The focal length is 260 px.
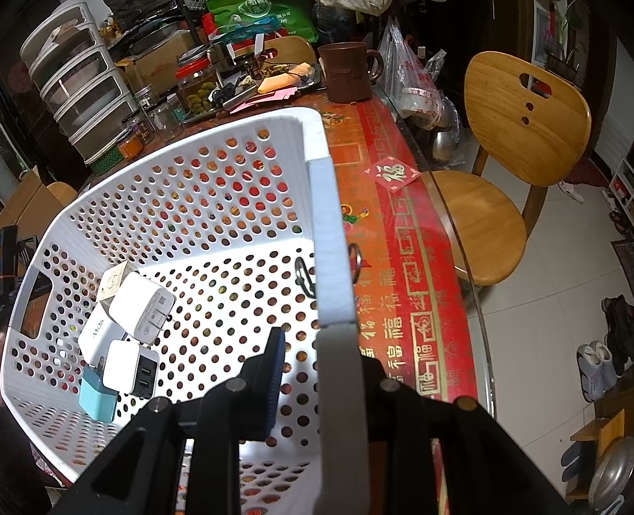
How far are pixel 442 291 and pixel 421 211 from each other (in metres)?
0.096

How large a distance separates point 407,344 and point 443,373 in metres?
0.038

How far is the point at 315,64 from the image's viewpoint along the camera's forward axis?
53.7 cm

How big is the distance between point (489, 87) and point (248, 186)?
0.828m

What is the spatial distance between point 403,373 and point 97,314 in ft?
0.998

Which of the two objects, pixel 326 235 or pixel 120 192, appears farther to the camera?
pixel 120 192

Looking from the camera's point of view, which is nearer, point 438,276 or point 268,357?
point 268,357

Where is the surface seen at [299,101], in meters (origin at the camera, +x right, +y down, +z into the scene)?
(-0.035, -0.336, 0.481)

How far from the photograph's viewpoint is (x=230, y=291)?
21.7cm

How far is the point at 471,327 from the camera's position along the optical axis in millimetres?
190

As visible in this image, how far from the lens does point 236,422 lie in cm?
6.1

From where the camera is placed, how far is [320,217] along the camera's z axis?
0.092 meters

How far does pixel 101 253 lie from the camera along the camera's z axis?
0.235 metres

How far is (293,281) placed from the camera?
0.211 meters

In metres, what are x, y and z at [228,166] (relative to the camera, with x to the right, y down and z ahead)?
(-0.068, -0.072, 0.185)

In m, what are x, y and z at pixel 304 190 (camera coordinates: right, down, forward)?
(-0.010, -0.053, 0.197)

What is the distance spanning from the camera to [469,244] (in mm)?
664

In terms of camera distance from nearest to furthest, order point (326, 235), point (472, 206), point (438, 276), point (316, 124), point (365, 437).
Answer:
point (365, 437), point (326, 235), point (316, 124), point (438, 276), point (472, 206)

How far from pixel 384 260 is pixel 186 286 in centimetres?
19.1

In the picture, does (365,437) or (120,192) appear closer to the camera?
(365,437)

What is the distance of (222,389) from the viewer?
0.070 meters

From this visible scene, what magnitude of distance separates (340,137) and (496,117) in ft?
1.952

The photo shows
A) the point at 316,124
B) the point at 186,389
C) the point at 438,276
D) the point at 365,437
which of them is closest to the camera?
the point at 365,437
